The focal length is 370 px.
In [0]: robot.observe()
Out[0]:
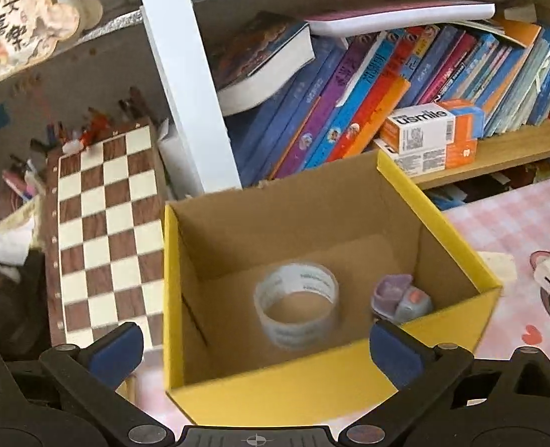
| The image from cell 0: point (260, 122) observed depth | 18 in. |
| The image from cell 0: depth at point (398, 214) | 15 in. |
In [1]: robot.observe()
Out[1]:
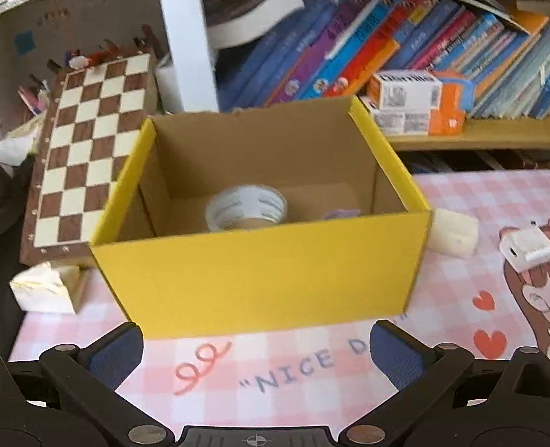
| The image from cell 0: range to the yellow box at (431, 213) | 12 in. |
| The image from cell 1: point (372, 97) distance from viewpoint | 18 in. |
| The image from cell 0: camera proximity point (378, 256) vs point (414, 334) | Point (414, 334). |
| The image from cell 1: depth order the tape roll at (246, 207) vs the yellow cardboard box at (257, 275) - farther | The tape roll. |
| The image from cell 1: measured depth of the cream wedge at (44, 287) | 12 in. |
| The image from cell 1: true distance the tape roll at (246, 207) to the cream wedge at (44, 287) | 9 in. |
